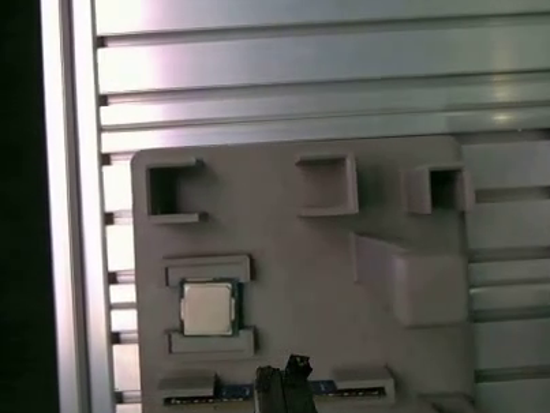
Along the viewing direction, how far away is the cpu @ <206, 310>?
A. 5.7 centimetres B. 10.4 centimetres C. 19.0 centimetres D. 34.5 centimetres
D. 34.5 centimetres
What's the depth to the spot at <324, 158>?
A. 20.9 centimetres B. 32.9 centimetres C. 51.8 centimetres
B. 32.9 centimetres
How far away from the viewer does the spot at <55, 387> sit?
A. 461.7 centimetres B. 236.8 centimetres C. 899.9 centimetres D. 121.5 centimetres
D. 121.5 centimetres
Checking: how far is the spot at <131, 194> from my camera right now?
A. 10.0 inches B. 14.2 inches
B. 14.2 inches
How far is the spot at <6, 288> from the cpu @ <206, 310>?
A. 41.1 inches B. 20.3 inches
A. 41.1 inches
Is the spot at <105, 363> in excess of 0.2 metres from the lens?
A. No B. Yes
B. Yes
